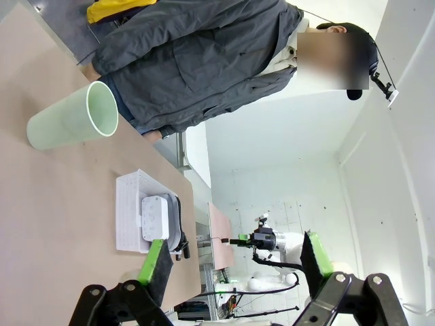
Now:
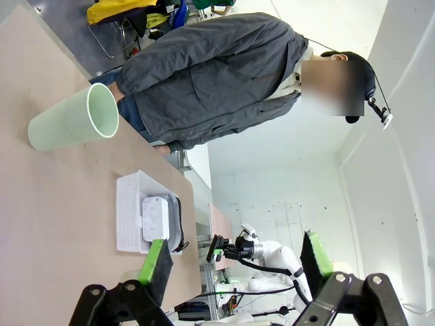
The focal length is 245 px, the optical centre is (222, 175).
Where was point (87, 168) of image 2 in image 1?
[86, 167]
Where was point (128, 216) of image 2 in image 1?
[127, 215]
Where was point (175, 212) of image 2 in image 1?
[174, 211]
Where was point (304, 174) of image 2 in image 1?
[304, 174]
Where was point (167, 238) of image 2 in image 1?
[167, 237]
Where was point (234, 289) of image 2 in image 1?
[234, 289]
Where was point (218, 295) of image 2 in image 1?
[217, 295]
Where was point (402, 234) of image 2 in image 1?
[401, 234]
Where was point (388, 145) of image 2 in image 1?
[388, 144]
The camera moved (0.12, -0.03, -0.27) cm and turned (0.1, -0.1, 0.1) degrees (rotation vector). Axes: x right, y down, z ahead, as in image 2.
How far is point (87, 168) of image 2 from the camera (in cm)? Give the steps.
Same point in image 1: (86, 167)
Lens distortion: too large to triangulate
Depth: about 49.8 cm
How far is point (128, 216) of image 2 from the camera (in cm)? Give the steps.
Same point in image 1: (127, 215)
Lens distortion: too large to triangulate
Depth: about 57.7 cm
